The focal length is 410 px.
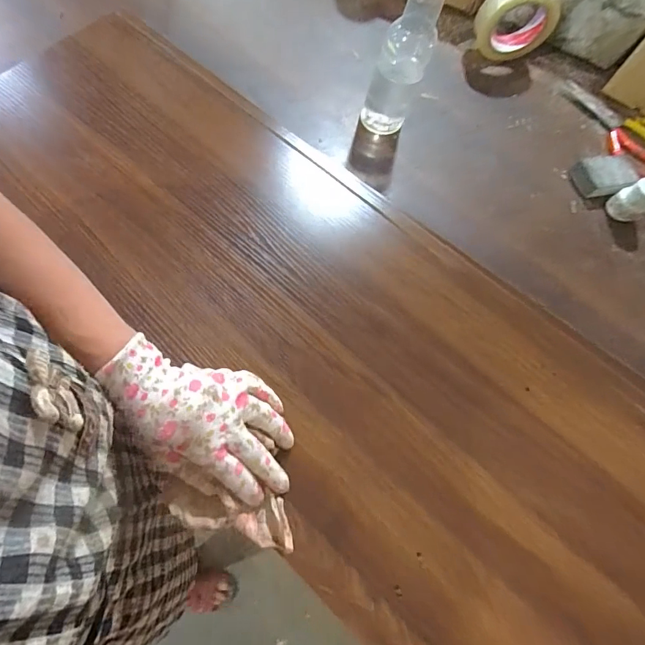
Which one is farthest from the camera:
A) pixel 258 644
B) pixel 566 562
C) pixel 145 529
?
pixel 258 644

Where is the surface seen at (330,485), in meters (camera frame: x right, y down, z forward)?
(0.003, 0.145, 0.389)

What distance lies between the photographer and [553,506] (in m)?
0.41

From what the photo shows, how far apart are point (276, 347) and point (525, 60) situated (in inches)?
24.98

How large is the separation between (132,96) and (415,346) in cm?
46.3

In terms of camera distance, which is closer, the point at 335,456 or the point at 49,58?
the point at 335,456

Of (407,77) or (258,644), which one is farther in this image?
(258,644)

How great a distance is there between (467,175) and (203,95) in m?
0.38

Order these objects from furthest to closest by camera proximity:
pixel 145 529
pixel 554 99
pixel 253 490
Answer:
1. pixel 554 99
2. pixel 145 529
3. pixel 253 490

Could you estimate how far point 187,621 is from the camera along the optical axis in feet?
3.37

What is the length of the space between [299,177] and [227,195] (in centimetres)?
9.0

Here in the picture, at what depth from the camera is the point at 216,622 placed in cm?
104.3

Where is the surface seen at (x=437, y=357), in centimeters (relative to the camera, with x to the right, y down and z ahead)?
(10.9, 3.1, 43.1)

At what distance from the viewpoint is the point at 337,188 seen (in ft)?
1.58

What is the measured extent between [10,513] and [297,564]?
0.773 ft

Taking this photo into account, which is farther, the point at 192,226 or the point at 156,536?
the point at 156,536

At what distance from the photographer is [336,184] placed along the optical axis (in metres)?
0.48

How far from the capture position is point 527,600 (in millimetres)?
381

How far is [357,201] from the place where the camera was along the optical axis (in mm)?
479

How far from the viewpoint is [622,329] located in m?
0.55

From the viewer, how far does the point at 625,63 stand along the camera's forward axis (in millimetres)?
642

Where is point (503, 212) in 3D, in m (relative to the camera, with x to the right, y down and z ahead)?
(0.237, -0.152, 0.580)

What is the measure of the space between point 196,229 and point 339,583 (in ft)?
1.19
